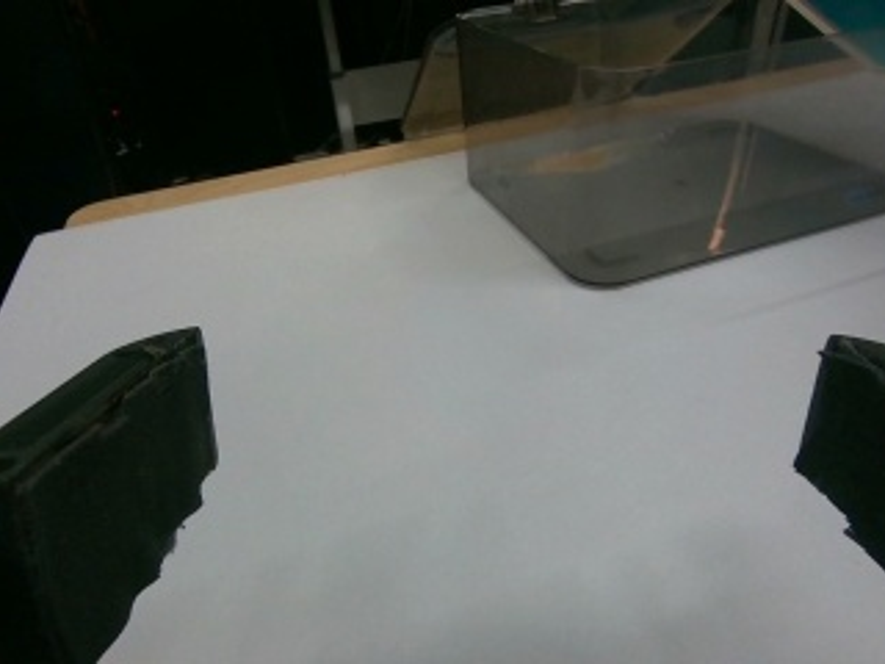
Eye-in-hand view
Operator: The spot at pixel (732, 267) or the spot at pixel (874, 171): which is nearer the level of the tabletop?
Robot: The spot at pixel (732, 267).
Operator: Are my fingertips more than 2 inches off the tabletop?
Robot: Yep.
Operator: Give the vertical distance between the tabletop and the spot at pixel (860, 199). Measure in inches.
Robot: Approximately 0.6 inches.
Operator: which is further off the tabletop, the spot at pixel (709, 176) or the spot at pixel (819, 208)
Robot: The spot at pixel (709, 176).
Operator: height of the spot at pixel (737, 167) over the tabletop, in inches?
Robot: Approximately 1.9 inches.
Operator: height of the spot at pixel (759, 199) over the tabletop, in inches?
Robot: Approximately 1.2 inches.
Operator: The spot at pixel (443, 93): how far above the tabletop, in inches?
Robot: Approximately 1.5 inches.
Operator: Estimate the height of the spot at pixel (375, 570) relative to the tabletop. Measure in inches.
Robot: Approximately 0.0 inches.
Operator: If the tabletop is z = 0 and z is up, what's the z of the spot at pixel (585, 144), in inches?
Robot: Approximately 2.7 inches.
